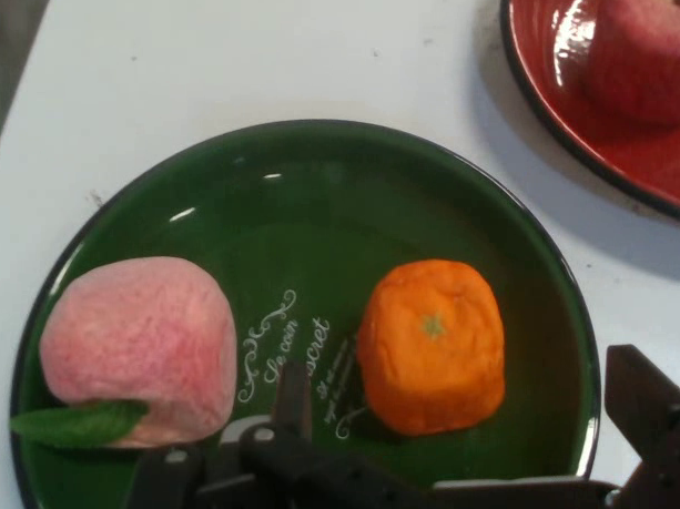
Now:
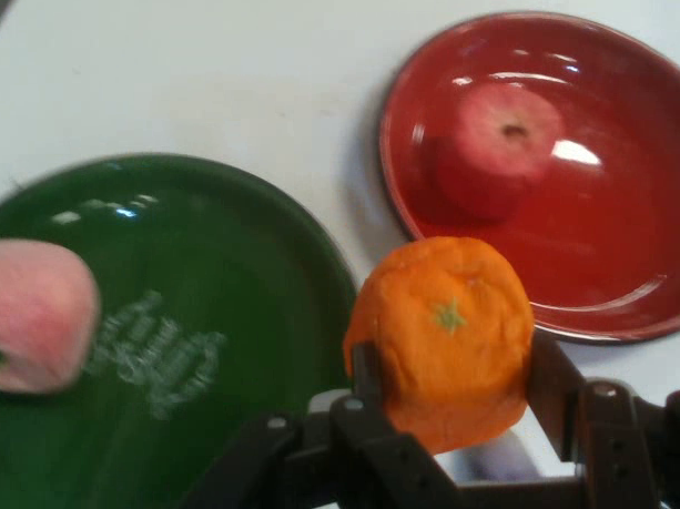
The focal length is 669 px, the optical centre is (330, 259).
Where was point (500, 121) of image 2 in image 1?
out of view
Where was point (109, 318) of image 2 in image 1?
[250, 333]
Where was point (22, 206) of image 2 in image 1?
[119, 223]
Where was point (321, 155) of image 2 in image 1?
[438, 89]
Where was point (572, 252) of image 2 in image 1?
out of view
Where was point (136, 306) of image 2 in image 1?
[277, 312]
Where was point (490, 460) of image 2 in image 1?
out of view
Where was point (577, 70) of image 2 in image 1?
out of view
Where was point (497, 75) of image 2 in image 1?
out of view
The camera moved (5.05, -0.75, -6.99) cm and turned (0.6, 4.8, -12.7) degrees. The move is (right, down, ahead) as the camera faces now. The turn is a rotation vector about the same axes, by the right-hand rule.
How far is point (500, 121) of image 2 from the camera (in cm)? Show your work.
Same point in image 1: out of view, so can't triangulate
Depth ≈ 37.2 cm
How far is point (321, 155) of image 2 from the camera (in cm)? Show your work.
Same point in image 1: (438, 89)
Lens distortion: small
Without the rotation = (438, 89) rotated by (-0.6, -4.8, 12.7) degrees = (415, 120)
Parallax in x = 415 - 321 = 94 px
Pixels from centre = 415 - 330 = 85 px
Depth = (focal length × move right - pixels from centre × move ahead) / parallax = (669 × 5.05 - 85 × (-6.99)) / 94 = (3378.45 - (-594.15)) / 94 = 3972.6 / 94 = 42.3 cm
